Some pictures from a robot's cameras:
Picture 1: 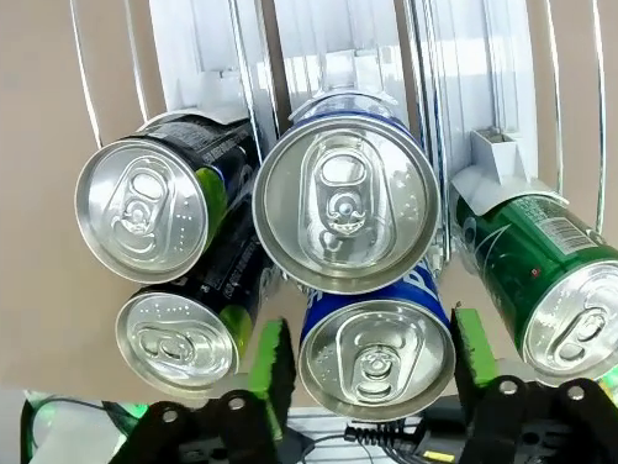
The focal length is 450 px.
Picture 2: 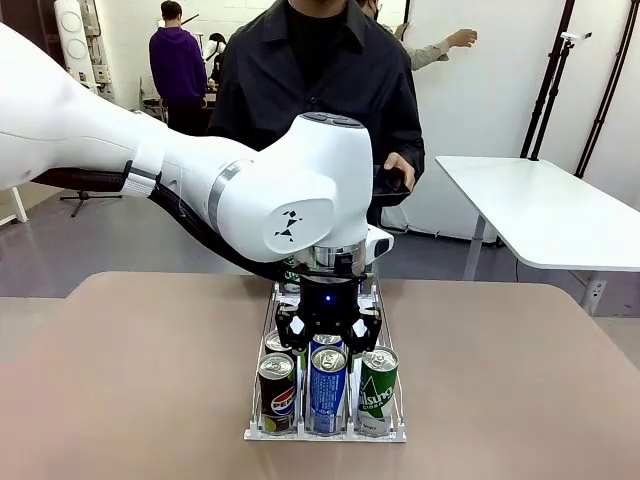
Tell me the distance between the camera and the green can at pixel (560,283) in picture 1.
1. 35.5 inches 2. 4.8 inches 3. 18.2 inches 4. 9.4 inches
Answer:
2
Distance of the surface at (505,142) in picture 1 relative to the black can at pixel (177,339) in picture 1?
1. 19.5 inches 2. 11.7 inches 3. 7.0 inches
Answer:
3
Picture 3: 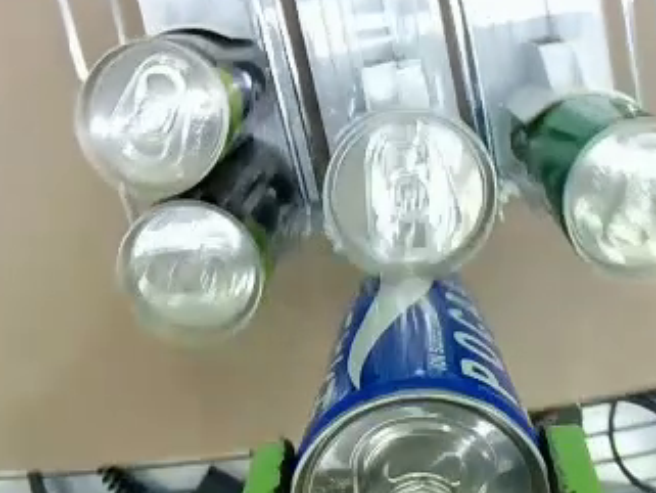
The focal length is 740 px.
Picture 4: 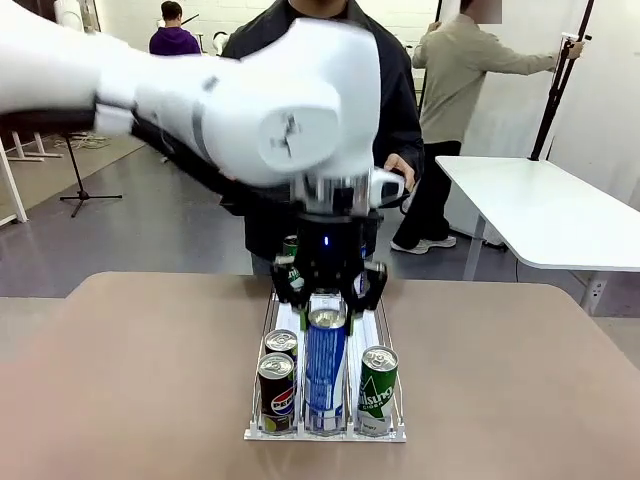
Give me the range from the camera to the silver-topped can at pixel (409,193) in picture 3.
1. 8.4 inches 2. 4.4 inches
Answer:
1
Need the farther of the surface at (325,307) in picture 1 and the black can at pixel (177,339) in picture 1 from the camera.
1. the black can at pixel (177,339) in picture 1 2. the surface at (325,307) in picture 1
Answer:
1
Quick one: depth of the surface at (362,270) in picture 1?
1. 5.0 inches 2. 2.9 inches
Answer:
1
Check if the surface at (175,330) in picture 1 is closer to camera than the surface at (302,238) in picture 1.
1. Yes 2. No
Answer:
2
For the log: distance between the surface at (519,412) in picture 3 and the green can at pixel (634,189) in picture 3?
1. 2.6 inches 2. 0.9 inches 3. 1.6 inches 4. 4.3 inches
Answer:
4
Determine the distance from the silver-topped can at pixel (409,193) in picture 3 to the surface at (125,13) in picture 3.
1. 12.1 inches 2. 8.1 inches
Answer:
2
